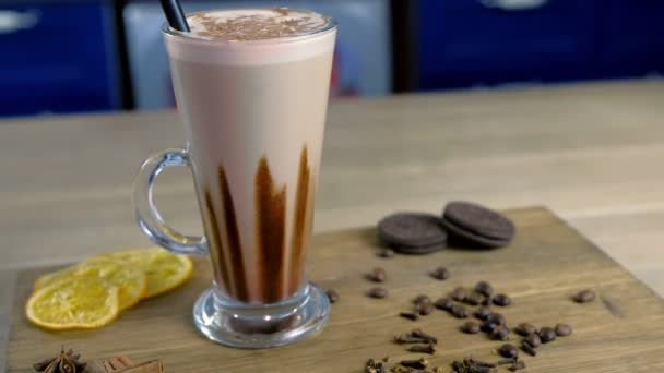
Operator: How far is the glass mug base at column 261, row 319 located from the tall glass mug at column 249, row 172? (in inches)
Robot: Approximately 2.9 inches.
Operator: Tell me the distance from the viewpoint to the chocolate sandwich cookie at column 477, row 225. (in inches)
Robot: Approximately 27.1 inches.
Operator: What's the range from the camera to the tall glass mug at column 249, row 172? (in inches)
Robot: Approximately 23.1 inches.
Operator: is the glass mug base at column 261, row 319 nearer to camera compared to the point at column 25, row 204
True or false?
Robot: True.
